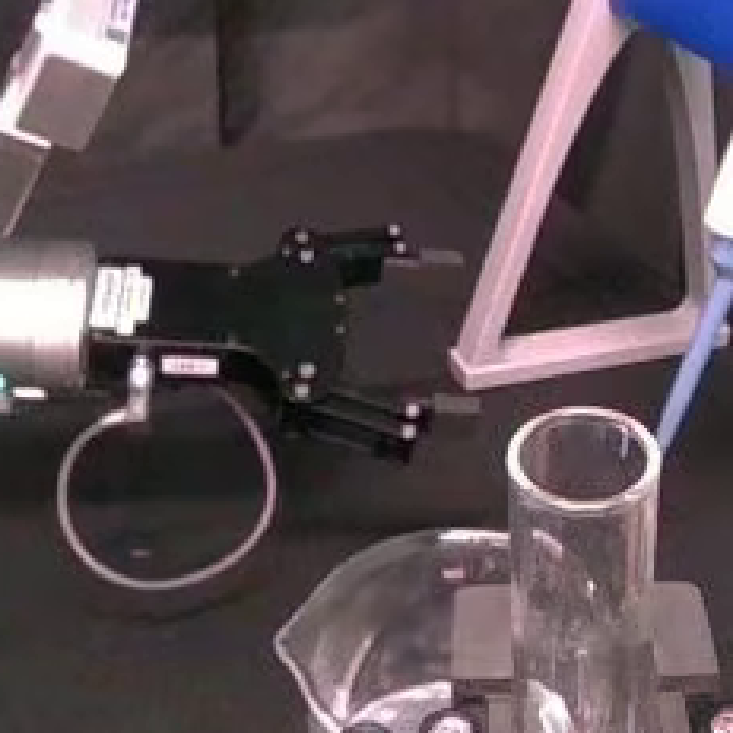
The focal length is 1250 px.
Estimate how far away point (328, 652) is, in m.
0.35
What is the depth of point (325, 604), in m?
0.35
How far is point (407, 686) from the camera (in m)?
0.38
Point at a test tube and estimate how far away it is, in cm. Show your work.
Position in the image: (582, 461)
Edge pixels: (512, 642), (652, 642)
Size in the image = 652 − 512 = 140 px
True size ≈ 1.6 cm
Distance from the camera = focal length × true size / size in the image = 1250 × 1.6 / 140 = 14.3 cm
